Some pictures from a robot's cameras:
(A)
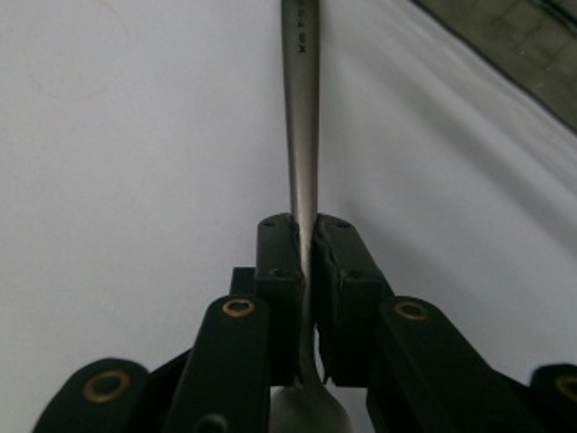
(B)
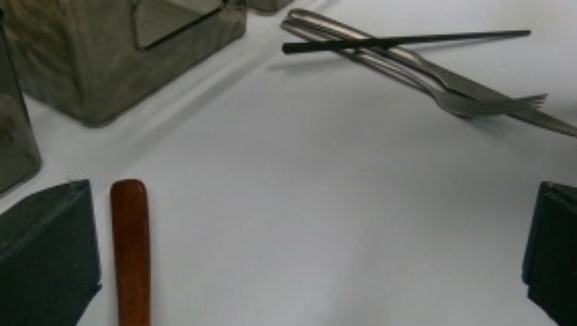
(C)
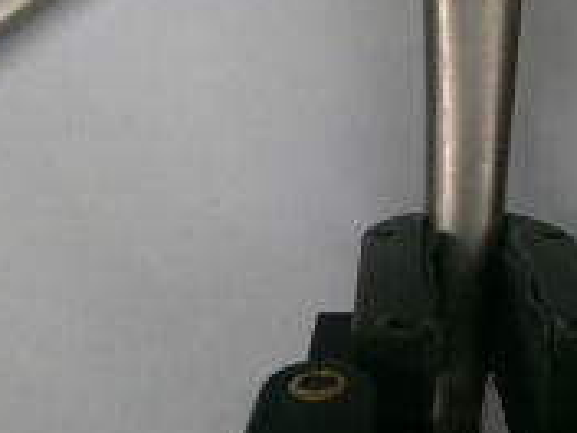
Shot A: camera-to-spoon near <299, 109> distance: 10.4 cm
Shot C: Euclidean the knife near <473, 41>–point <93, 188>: 7.5 cm
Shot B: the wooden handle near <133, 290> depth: 16.2 cm
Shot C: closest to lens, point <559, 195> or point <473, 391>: point <473, 391>
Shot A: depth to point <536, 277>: 12.5 cm
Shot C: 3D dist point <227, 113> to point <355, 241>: 3.1 cm
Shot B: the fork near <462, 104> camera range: 28.8 cm
